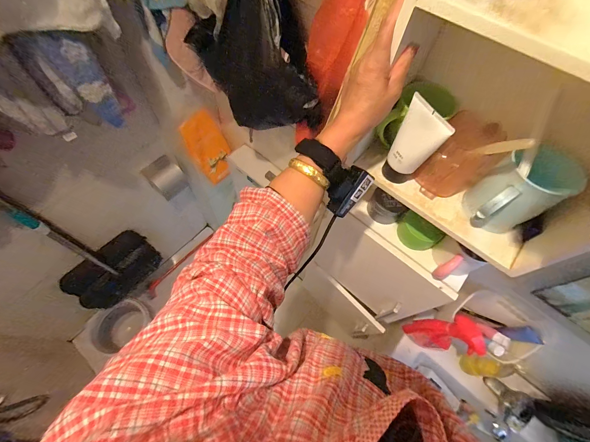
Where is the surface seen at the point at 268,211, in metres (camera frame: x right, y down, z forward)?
(-0.030, -0.010, 0.307)

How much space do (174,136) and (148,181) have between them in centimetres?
23.8

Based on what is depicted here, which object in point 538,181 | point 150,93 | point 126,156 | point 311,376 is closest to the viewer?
point 311,376

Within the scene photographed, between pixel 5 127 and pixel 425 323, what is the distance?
115.8cm

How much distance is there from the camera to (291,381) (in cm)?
23.3

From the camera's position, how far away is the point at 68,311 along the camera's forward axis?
1138 millimetres

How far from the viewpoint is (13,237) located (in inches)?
33.70

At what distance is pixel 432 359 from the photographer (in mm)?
840

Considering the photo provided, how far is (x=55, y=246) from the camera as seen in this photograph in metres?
1.005

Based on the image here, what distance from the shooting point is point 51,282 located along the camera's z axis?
1.083m

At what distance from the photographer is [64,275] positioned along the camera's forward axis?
1.112m

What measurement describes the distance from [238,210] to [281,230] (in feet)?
0.188

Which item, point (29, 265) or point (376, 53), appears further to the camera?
point (29, 265)

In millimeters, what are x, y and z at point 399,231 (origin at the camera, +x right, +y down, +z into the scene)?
(219, 21, 578)

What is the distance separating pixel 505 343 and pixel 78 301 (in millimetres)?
1566

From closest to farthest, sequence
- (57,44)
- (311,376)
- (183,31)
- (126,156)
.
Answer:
(311,376) < (57,44) < (183,31) < (126,156)

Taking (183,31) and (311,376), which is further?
(183,31)

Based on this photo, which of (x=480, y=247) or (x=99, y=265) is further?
(x=99, y=265)

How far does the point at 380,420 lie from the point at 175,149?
118.6 cm

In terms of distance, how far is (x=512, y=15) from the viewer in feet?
0.771

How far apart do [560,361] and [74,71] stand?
4.527 feet

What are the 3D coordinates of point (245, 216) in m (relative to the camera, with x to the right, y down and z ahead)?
(-0.057, -0.005, 0.308)

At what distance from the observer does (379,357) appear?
336mm
